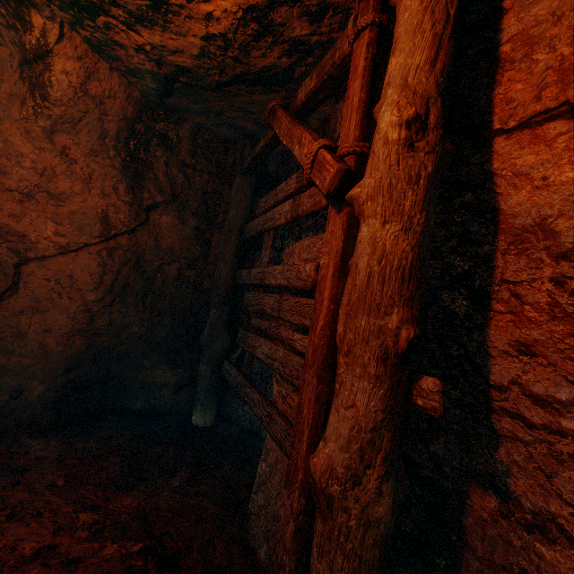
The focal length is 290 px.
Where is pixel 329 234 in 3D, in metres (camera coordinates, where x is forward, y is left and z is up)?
(1.83, -0.27, 0.33)

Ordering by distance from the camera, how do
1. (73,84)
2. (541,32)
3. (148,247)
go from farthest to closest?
(148,247), (73,84), (541,32)

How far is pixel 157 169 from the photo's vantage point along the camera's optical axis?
437 cm

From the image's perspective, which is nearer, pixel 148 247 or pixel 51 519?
pixel 51 519

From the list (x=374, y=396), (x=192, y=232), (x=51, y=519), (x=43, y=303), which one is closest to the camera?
(x=374, y=396)

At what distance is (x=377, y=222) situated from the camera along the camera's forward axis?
4.43ft

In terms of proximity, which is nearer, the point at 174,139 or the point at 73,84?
the point at 73,84

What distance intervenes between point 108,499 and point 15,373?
2.01 m

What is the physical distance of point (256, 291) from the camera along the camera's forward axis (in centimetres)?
371

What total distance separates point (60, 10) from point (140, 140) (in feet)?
4.71

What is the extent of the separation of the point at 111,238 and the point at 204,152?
1971mm

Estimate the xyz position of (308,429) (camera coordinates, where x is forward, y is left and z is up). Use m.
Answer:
(1.73, -0.13, -0.86)

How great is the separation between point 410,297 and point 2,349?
4563mm

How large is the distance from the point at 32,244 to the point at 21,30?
2301 millimetres

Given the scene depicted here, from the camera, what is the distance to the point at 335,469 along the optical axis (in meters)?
1.29

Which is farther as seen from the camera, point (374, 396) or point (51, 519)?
point (51, 519)

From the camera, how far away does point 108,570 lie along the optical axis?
1.86 metres

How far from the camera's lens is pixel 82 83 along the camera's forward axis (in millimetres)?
3379

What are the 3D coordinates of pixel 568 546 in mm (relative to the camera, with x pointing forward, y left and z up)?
(1293, -1267, -1170)

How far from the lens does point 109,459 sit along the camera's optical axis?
310 cm

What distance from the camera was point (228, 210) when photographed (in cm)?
484

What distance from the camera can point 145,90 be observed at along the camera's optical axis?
12.7 ft

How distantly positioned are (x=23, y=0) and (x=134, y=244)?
2.60m
